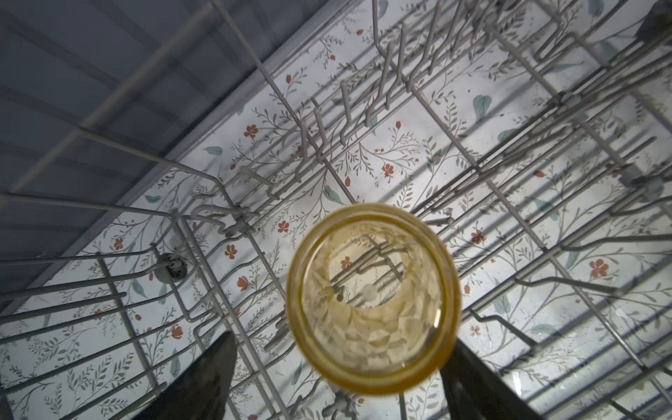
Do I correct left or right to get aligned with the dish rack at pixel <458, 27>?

right

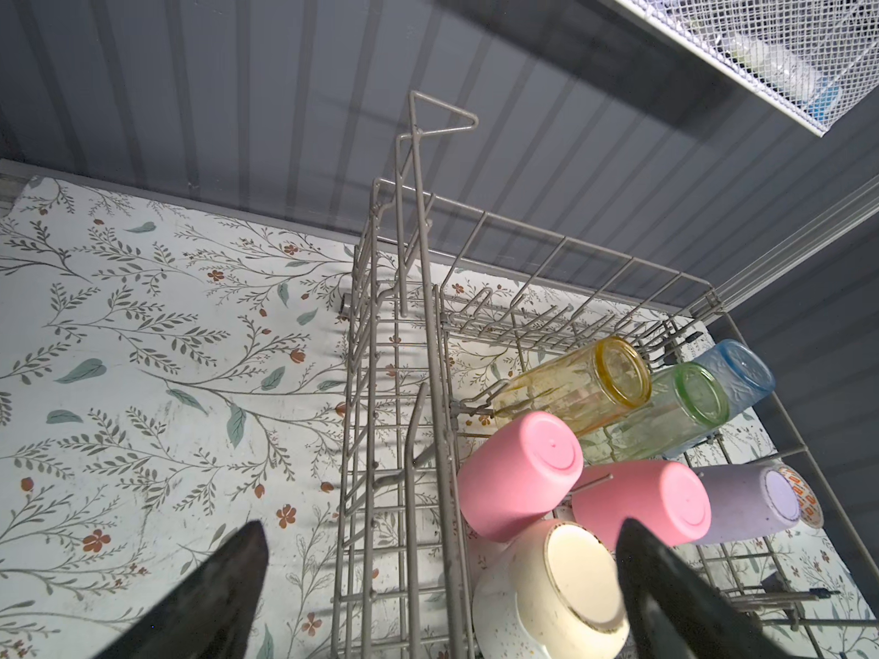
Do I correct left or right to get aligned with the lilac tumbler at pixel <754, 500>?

right

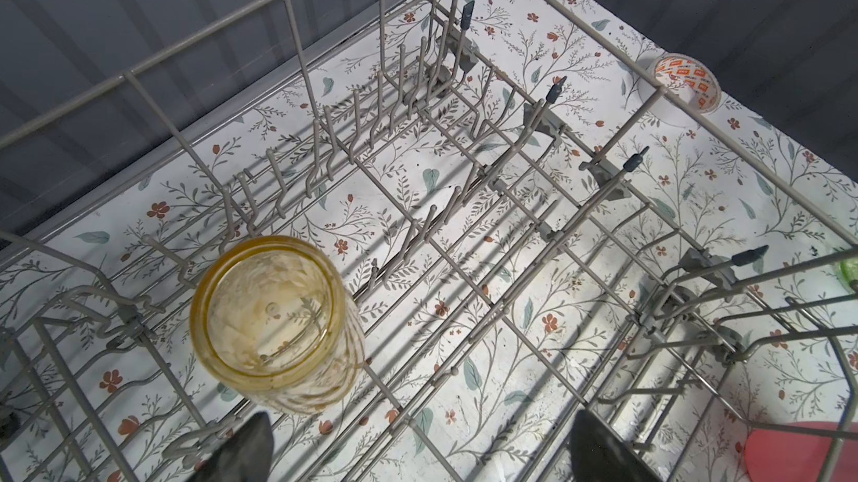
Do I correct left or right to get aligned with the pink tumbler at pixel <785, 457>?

right

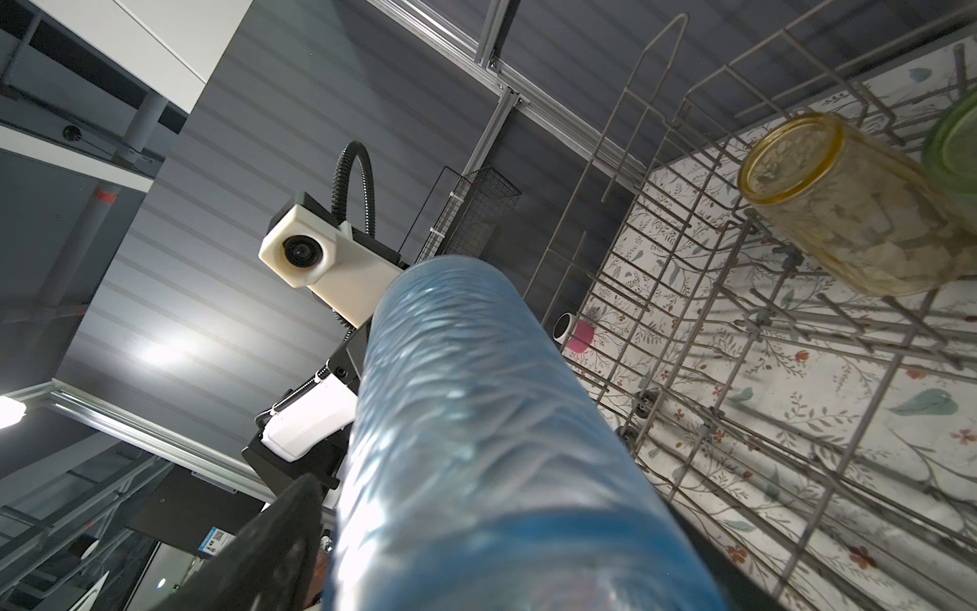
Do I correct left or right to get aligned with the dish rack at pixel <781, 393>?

right

